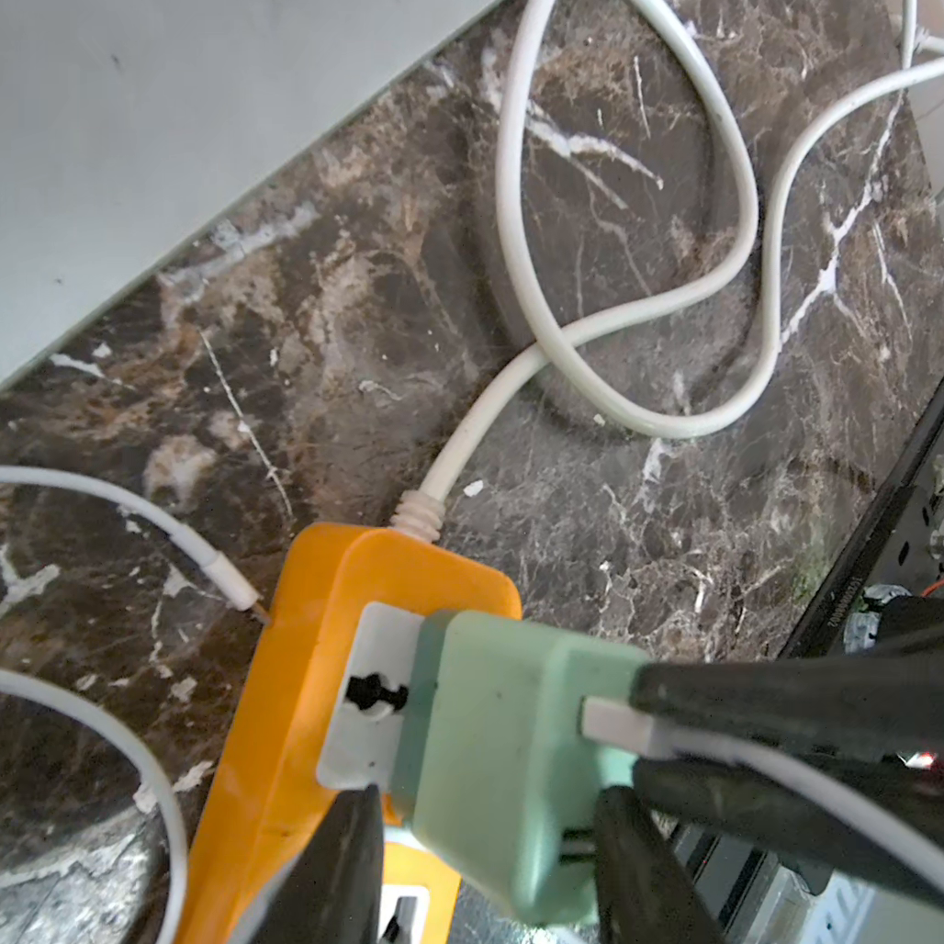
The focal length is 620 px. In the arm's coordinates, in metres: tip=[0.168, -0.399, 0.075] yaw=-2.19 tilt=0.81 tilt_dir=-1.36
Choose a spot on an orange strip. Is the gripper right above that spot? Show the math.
Orange strip: at (296, 685)
Where the gripper would land: (480, 821)
Offset right in the image ≈ -0.016 m
Offset up in the image ≈ 0.014 m
Image right, in the arm's axes = (cos(yaw), sin(yaw)) = (cos(-2.19), sin(-2.19)) = (-0.580, -0.814)
Image up, in the arm's axes = (-sin(yaw), cos(yaw)) = (0.814, -0.580)
Move = offset right × image right + offset up × image up = -0.016 × (-0.580, -0.814) + 0.014 × (0.814, -0.580) = (0.021, 0.005) m
Target = tip + move = (0.168, -0.399) + (0.021, 0.005) = (0.189, -0.394) m
Length of the move = √(0.021² + 0.005²) = 0.022 m
Lined up (within 0.02 m)? 0.022 ≥ 0.02, so no
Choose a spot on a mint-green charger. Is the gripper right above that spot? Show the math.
Mint-green charger: at (505, 760)
Where the gripper would land: (480, 821)
Offset right in the image ≈ 0.005 m
Offset up in the image ≈ 0.007 m
Image right, in the arm's axes = (cos(yaw), sin(yaw)) = (cos(-2.19), sin(-2.19)) = (-0.580, -0.814)
Image up, in the arm's axes = (-sin(yaw), cos(yaw)) = (0.814, -0.580)
Move = offset right × image right + offset up × image up = 0.005 × (-0.580, -0.814) + 0.007 × (0.814, -0.580) = (0.003, -0.008) m
Target = tip + move = (0.168, -0.399) + (0.003, -0.008) = (0.171, -0.407) m
Length of the move = √(0.003² + (-0.008)²) = 0.009 m
Lined up (within 0.02 m)? 0.009 < 0.02, so yes
